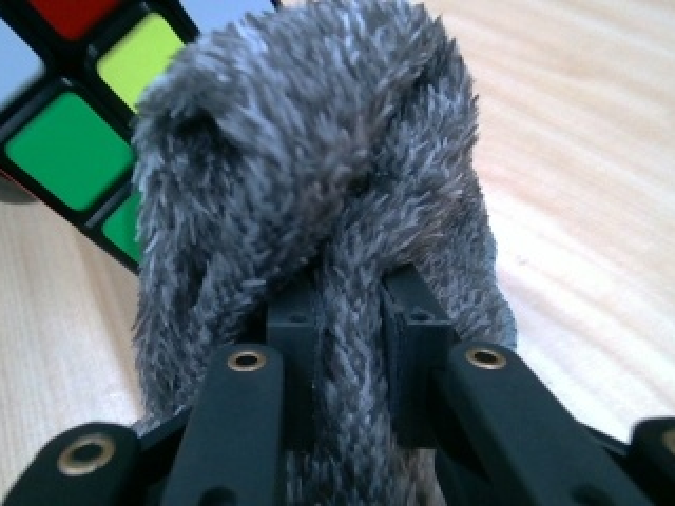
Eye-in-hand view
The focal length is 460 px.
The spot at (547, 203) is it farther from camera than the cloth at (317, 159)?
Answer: Yes.
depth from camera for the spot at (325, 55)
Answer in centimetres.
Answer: 8.0 centimetres.
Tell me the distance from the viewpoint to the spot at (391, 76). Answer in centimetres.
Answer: 8.6 centimetres.
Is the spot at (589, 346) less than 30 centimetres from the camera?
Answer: Yes.
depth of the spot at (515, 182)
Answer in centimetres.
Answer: 21.4 centimetres.
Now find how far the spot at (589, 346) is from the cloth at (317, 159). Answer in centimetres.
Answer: 13.2 centimetres.
